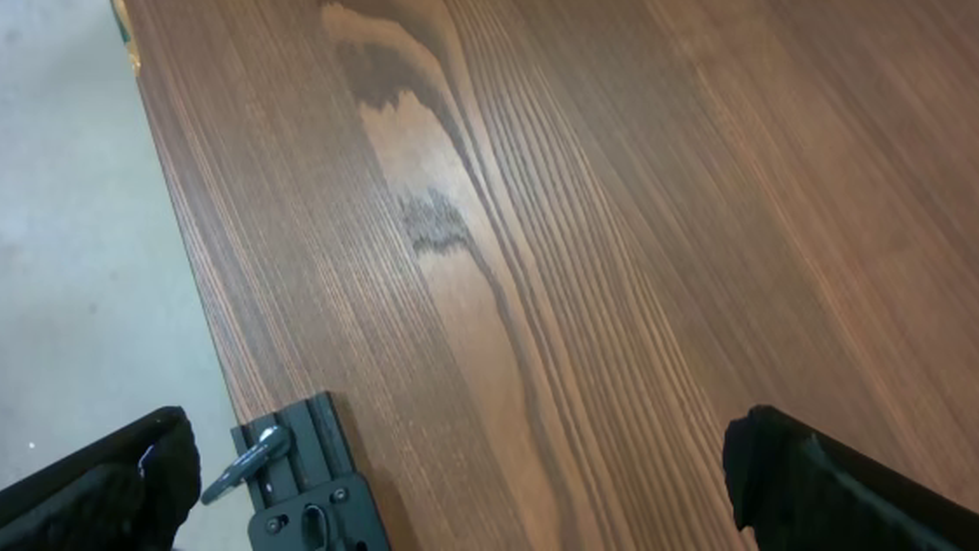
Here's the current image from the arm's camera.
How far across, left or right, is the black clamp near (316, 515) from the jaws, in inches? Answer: 3.5 inches left, roughly.
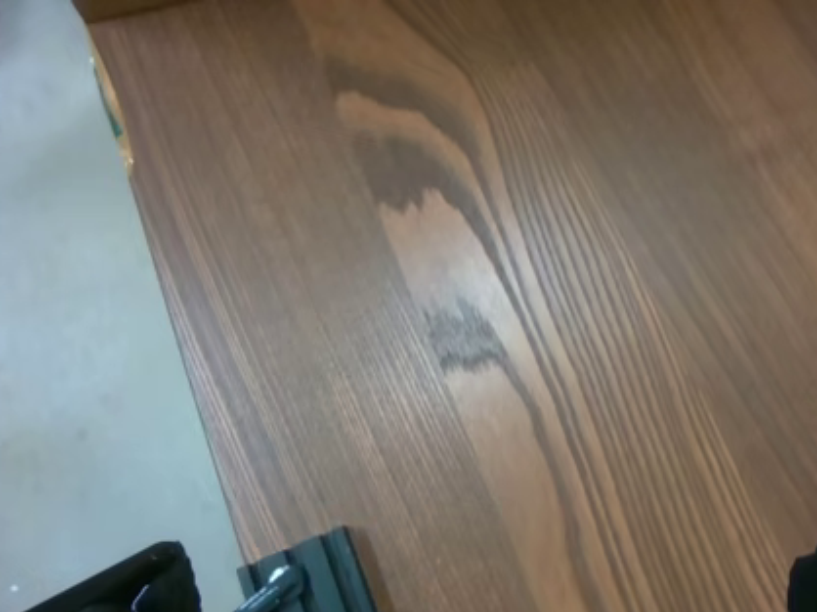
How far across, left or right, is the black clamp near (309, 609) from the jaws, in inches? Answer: 4.1 inches left, roughly.
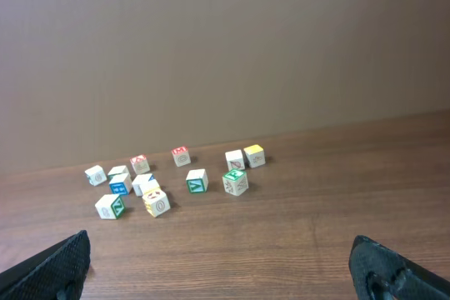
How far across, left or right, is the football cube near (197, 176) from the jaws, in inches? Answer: 1.6 inches left, roughly.
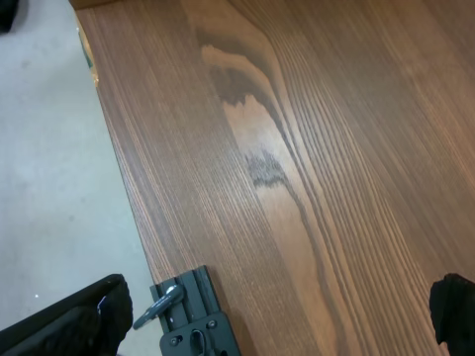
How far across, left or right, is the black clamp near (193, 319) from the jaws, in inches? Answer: 3.8 inches left, roughly.
